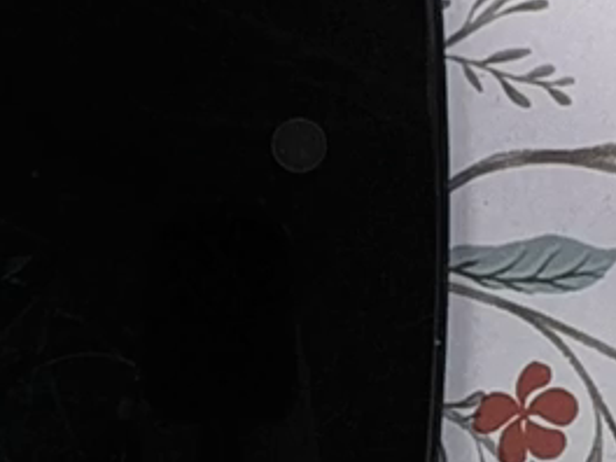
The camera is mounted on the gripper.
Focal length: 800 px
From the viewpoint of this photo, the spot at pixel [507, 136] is 112 millimeters away.
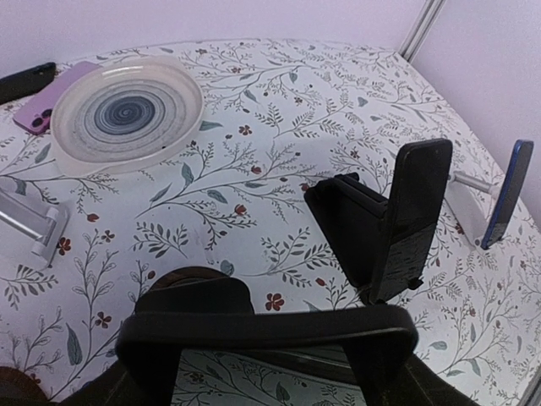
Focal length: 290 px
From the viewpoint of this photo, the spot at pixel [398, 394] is 63 millimeters away.
